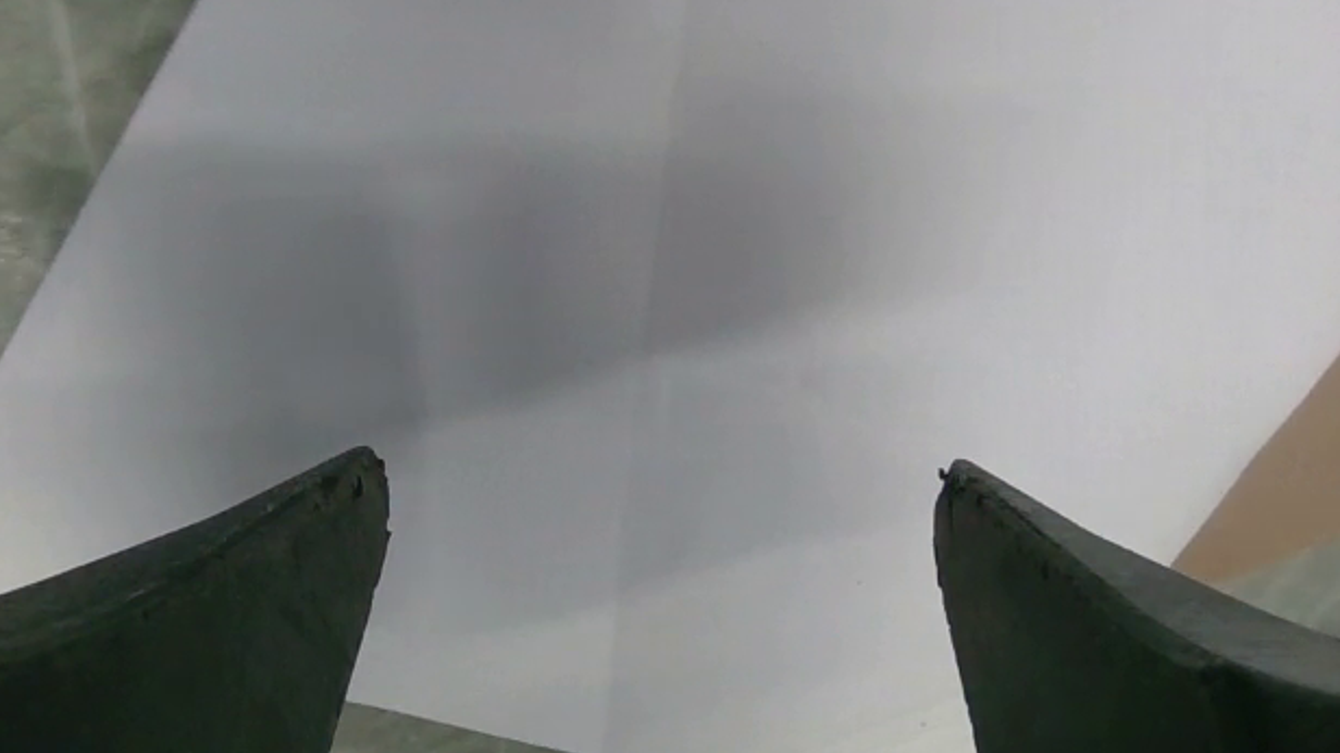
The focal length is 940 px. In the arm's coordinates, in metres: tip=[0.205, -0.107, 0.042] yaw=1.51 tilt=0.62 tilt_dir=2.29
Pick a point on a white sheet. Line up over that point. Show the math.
White sheet: pixel (716, 175)
Spot straight below the gripper: (582, 376)
Gap right in the image ~ 0.027 m
Gap up in the image ~ 0.036 m
Image right, in the arm's axes = (cos(yaw), sin(yaw)) = (cos(1.51), sin(1.51)) = (0.061, 0.998)
Image up, in the arm's axes = (-sin(yaw), cos(yaw)) = (-0.998, 0.061)
Move = gap right * image right + gap up * image up = 0.027 * (0.061, 0.998) + 0.036 * (-0.998, 0.061) = (-0.034, 0.029) m
Target = tip + move = (0.205, -0.107) + (-0.034, 0.029) = (0.171, -0.078) m
Distance to move = sqrt((-0.034)**2 + 0.029**2) = 0.045 m
Lined up to begin with (within 0.02 m)? 0.045 >= 0.02, so no
